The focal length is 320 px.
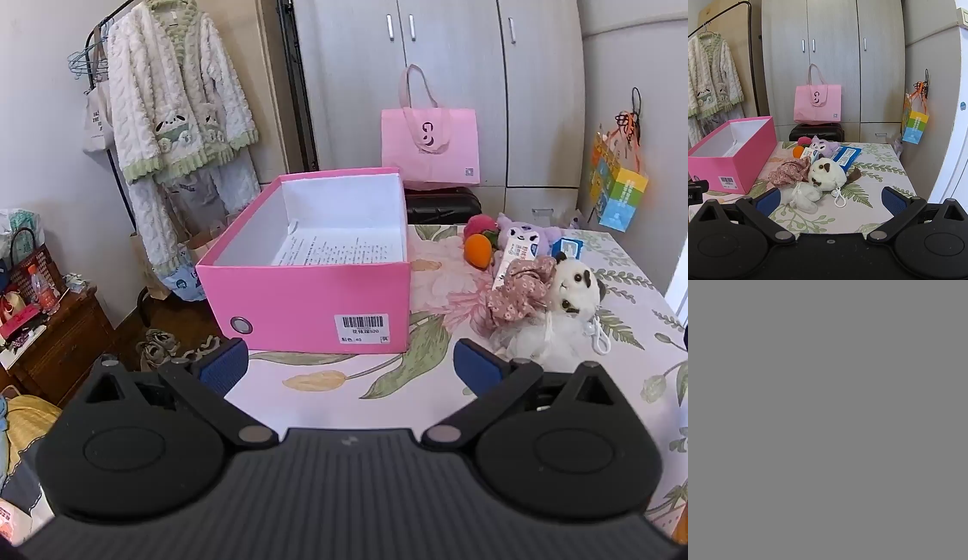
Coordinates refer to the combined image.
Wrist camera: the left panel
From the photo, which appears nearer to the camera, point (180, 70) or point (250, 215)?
point (250, 215)

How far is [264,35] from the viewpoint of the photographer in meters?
0.975

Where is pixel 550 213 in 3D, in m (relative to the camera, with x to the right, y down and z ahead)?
(0.810, -0.205, 1.090)

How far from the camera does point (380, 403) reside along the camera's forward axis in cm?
26.2

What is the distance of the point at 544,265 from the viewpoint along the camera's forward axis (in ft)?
0.894

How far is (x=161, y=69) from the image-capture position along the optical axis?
28.40 inches

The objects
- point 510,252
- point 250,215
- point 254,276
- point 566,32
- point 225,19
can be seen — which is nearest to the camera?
point 254,276

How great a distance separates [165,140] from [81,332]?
2.208 ft

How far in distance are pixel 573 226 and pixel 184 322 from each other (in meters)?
1.765

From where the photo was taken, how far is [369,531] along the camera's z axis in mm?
35

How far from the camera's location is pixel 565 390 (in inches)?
2.55

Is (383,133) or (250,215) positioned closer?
(250,215)

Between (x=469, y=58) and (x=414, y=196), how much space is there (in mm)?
522

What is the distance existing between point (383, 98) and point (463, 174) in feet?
1.216

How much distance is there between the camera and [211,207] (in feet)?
4.590

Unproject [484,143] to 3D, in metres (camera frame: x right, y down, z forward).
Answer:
(0.481, -0.428, 0.996)

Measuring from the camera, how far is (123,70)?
2.032ft
